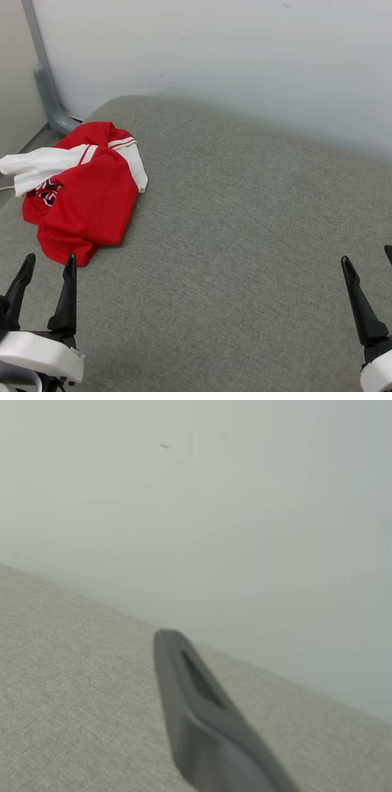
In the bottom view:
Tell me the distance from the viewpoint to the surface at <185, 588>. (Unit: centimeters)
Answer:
Somewhere near 67.6 cm.
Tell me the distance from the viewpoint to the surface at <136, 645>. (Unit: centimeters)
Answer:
Somewhere near 47.2 cm.
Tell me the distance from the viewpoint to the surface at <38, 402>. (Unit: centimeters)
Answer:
Somewhere near 69.0 cm.
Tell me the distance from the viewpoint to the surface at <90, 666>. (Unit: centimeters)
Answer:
Somewhere near 41.1 cm.
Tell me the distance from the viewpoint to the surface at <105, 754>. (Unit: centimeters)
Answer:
Somewhere near 31.5 cm.
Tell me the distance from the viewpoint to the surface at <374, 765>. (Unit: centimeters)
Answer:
Somewhere near 37.9 cm.
